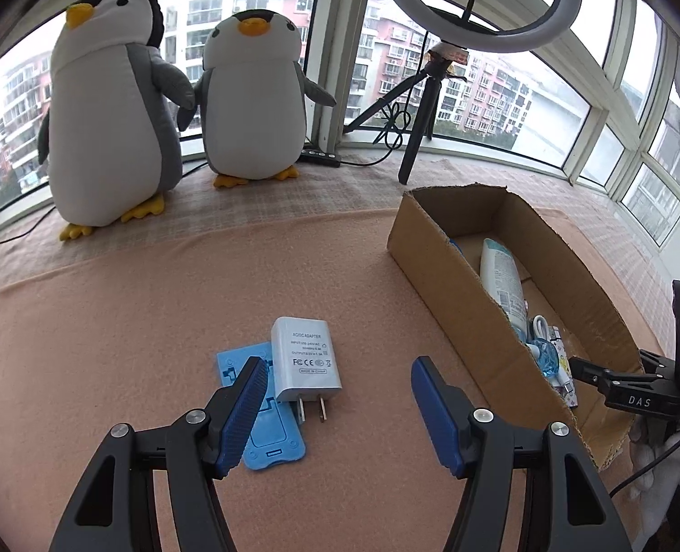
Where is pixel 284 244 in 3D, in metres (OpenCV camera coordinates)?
(-0.049, -0.028, 0.239)

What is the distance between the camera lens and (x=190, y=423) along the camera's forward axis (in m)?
0.07

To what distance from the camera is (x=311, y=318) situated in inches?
7.62

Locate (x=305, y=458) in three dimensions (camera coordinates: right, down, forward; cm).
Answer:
(-2.0, 10.1, 13.0)

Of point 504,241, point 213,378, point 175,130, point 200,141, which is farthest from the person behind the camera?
point 200,141

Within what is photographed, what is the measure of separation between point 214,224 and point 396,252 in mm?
173

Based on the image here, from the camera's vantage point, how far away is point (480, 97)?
43.8cm

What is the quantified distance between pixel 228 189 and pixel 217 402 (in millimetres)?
270

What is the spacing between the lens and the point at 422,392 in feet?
0.31

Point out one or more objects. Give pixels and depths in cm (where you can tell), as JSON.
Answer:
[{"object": "white AC adapter", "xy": [305, 358], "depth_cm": 14.6}, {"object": "cardboard box", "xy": [463, 313], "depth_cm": 17.3}, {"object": "blue plastic stand", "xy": [263, 421], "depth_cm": 13.6}, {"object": "ring light tripod", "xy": [417, 119]}]

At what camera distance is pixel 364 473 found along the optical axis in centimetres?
12.8

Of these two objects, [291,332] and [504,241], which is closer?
[291,332]

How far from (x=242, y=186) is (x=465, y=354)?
28.5 cm

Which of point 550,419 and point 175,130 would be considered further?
point 175,130

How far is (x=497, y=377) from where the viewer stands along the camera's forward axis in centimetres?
15.0

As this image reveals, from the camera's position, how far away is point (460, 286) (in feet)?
0.56

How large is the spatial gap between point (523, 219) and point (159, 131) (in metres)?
0.40

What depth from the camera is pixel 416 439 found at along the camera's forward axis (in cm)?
14.5
